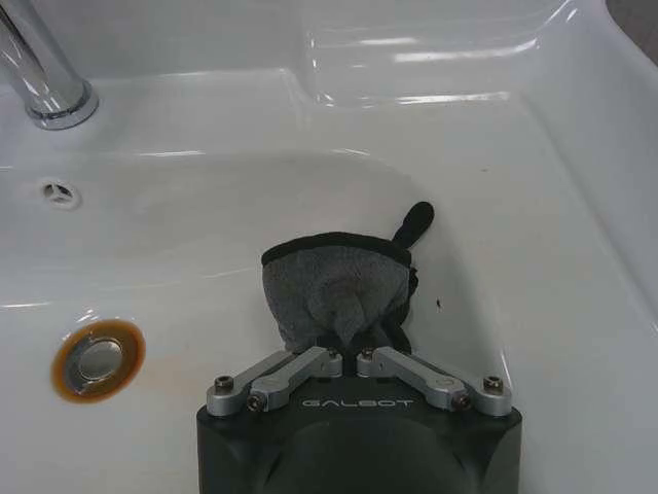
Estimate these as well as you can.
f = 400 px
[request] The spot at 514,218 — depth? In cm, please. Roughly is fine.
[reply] About 25 centimeters.
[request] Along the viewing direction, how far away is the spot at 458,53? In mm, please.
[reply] About 306 millimeters.
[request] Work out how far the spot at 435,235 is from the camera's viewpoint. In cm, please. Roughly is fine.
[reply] About 24 centimeters.
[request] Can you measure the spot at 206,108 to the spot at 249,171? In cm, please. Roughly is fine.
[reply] About 7 centimeters.
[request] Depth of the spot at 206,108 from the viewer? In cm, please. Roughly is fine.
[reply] About 31 centimeters.
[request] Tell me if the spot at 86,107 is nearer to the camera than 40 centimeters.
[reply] Yes.
